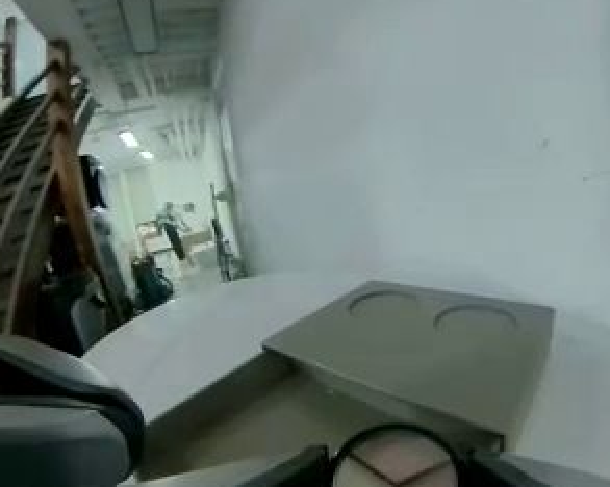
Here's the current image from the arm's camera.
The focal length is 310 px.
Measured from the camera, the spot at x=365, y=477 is 3.3 inches away.
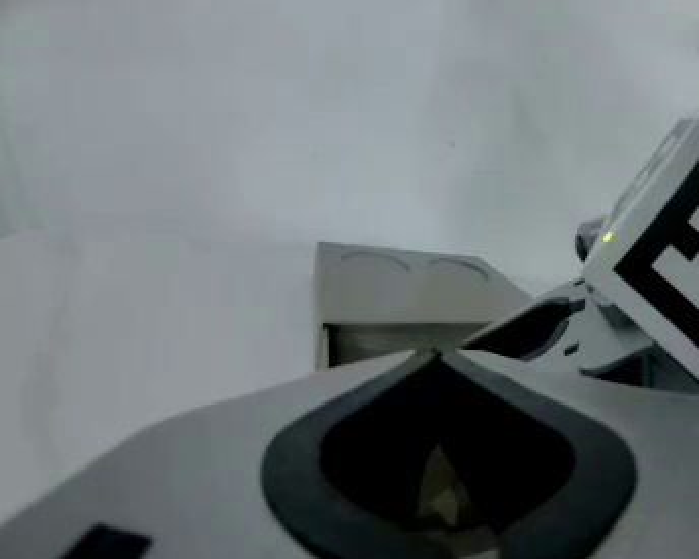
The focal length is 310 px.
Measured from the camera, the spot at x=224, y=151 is 24.9 inches away.
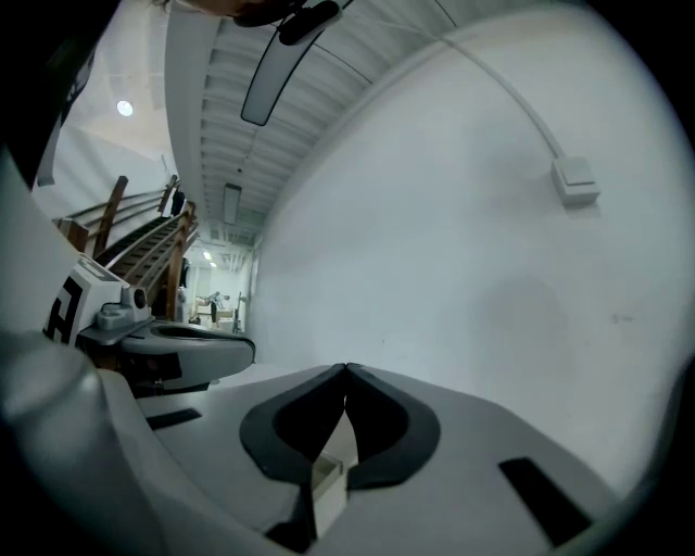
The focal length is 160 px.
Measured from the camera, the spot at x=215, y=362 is 3.8 inches away.
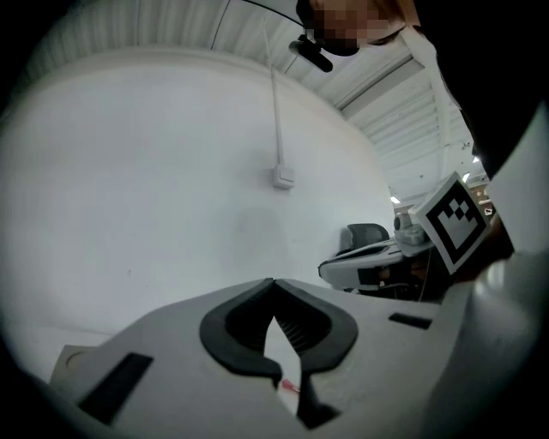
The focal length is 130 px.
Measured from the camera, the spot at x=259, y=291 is 3.4 inches away.
